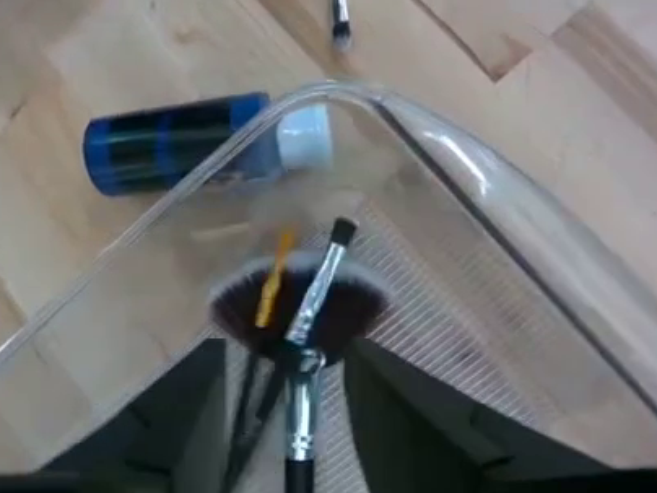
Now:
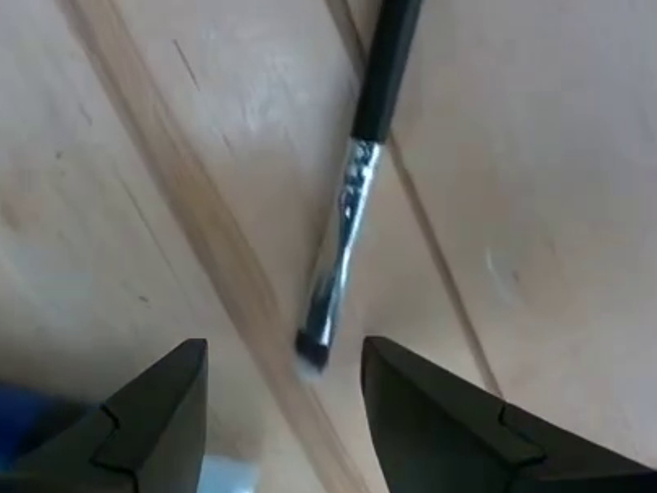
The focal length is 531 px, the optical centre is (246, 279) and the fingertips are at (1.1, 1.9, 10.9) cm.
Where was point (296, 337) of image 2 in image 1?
[332, 31]
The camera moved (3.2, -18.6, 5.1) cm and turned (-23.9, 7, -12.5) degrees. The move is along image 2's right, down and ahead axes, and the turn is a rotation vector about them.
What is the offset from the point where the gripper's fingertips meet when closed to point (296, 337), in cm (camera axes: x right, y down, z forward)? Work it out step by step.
Same point in image 1: (332, 31)
Lens distortion: small
With the camera's turn undone = (332, 31) rotated by (23.9, -7, 12.5) degrees = (383, -286)
Disparity in y = -286 − 337 = -623 px
Pixels from centre = -286 − 279 = -565 px
Depth = (focal length × move down − pixels from centre × move ahead) ÷ disparity = (531 × (-18.6) − (-565) × 5.1) ÷ (-623) = (-9876.6 − (-2881.5)) ÷ (-623) = -6995.1 ÷ (-623) = 11.2 cm
Right of the camera = (x − centre x) × depth ÷ focal length = (296 − 246) × 11.2 ÷ 531 = 1.1 cm
Down from the camera = (y − centre y) × depth ÷ focal length = (337 − 279) × 11.2 ÷ 531 = 1.2 cm
Offset = (right, down, depth) − fingertips = (1.1, 1.2, 11.2) − (1.1, 1.9, 10.9) = (0.0, -0.7, 0.3) cm
Between the fingers? yes
